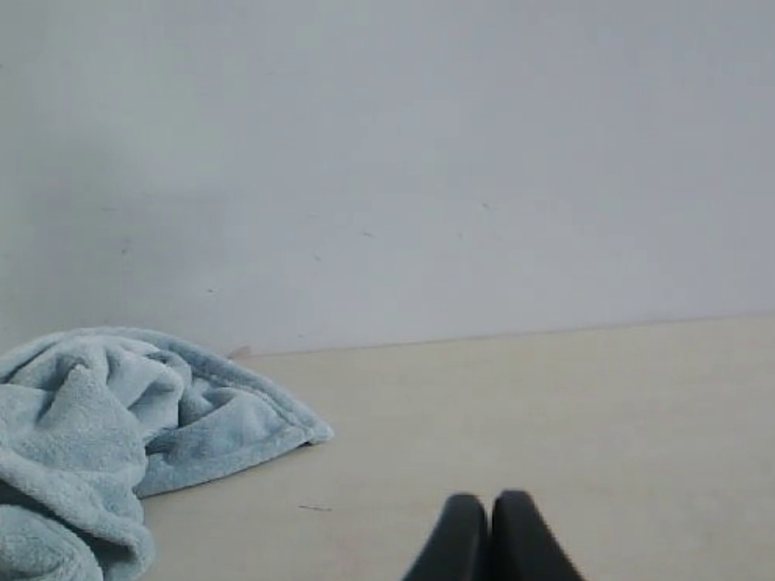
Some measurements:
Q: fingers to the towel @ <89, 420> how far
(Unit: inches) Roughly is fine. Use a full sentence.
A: The towel @ <89, 420> sits 15 in from the gripper's fingertips.
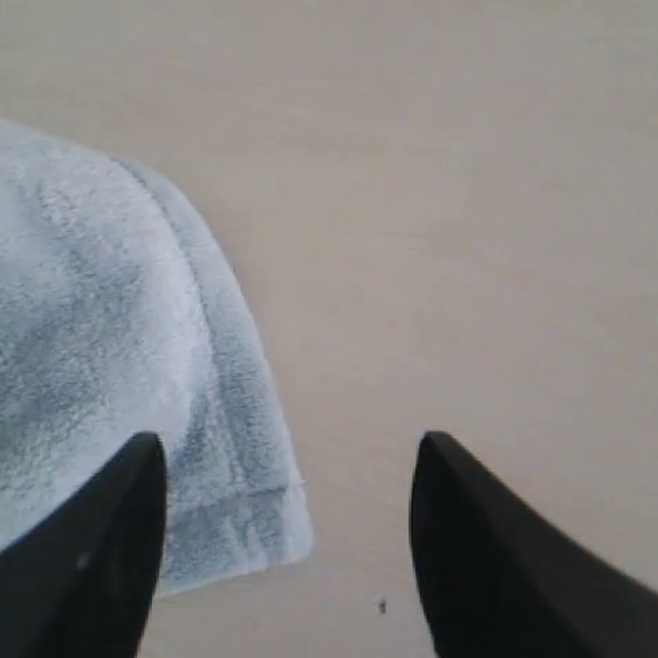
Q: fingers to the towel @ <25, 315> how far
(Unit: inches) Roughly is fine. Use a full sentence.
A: The towel @ <25, 315> sits 6 in from the gripper's fingertips.
